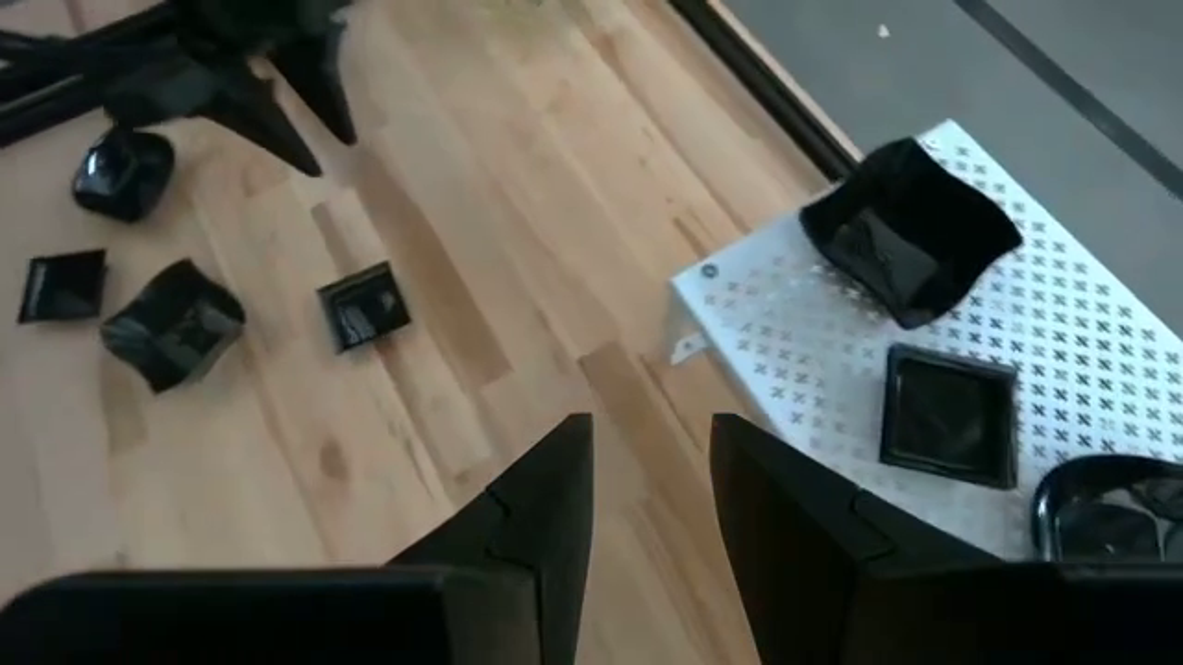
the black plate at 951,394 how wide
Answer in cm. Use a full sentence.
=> Width-wise, the black plate at 951,394 comes in at 6.3 cm.
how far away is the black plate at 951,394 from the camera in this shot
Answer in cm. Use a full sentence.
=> Measured from the camera, the black plate at 951,394 is 30.7 cm away.
